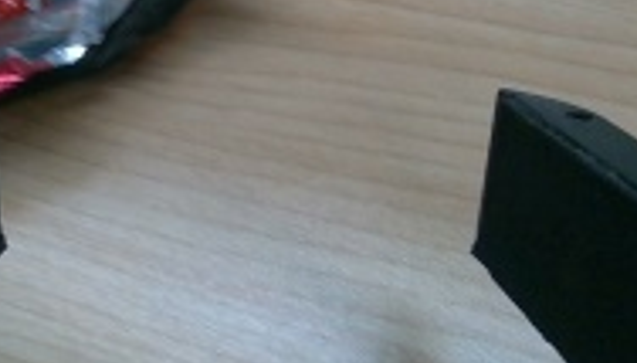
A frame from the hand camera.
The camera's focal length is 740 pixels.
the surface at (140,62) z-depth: 15.5cm
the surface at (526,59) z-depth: 16.6cm
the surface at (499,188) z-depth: 10.2cm
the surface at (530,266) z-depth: 9.7cm
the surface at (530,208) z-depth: 9.5cm
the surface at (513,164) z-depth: 9.8cm
